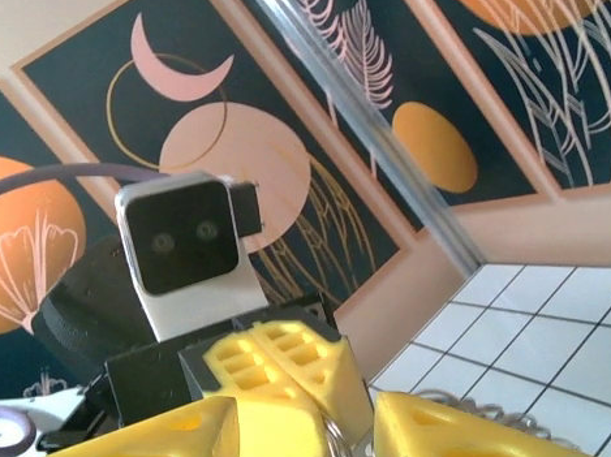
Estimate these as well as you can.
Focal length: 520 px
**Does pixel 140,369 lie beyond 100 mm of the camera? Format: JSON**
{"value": true}

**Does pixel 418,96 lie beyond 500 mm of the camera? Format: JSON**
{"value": true}

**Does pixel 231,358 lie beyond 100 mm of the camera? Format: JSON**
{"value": true}

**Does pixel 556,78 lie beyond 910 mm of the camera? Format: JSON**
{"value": false}

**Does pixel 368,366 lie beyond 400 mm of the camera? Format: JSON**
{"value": true}

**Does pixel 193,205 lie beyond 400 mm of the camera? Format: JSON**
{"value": false}

